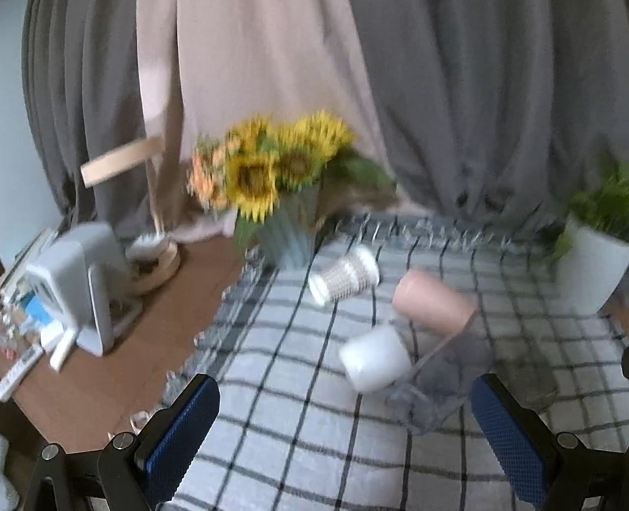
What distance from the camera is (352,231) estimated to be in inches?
24.95

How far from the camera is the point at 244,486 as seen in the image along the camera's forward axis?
237 millimetres

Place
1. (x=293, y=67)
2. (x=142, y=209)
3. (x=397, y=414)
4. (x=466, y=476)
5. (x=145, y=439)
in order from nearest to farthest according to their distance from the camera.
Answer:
1. (x=145, y=439)
2. (x=466, y=476)
3. (x=397, y=414)
4. (x=293, y=67)
5. (x=142, y=209)

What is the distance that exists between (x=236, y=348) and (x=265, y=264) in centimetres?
21.6

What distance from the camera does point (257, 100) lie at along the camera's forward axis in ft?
1.768

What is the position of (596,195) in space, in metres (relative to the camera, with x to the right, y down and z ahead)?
(0.438, -0.113, 0.323)

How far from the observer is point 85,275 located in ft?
1.233

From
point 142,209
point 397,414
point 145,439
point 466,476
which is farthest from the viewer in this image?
point 142,209

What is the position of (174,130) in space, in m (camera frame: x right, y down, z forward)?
(-0.343, -0.309, 0.648)

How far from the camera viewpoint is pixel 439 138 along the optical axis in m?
0.487

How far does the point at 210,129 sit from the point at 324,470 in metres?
0.613

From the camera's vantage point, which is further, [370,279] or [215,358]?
[370,279]

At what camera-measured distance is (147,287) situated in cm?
55.8

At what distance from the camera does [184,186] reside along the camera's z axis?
730 millimetres

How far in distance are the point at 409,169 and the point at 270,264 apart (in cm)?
34.7

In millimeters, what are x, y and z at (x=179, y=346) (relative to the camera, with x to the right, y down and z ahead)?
(-214, 135, 429)

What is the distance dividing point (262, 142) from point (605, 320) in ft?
2.101

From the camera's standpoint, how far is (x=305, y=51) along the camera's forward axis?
471mm

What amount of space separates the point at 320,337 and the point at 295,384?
0.271 feet

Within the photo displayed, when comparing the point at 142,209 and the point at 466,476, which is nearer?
the point at 466,476

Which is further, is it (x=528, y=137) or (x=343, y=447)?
(x=528, y=137)

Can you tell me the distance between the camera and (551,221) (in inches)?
20.00

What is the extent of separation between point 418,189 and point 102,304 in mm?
640
